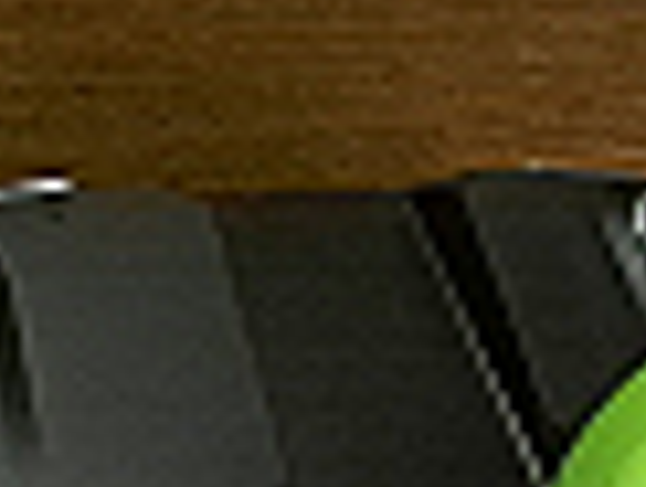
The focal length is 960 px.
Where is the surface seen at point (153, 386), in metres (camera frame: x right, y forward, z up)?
(-0.087, 0.499, -0.074)

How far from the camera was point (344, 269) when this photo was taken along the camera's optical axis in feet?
2.146

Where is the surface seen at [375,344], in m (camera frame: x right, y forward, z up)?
(0.035, 0.628, -0.066)

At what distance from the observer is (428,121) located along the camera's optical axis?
2.639ft

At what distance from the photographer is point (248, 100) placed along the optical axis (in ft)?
2.501

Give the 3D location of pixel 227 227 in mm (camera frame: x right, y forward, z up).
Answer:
(-63, 643, 10)

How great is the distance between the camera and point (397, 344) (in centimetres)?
63.5

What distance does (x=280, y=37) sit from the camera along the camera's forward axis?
0.810m

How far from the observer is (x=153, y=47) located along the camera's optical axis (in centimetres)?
79.1

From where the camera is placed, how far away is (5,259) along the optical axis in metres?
0.500

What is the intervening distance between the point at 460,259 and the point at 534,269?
53mm

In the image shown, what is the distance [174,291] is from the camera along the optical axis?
0.531 metres

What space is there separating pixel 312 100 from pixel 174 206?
246 millimetres

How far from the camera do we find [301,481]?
0.550 m
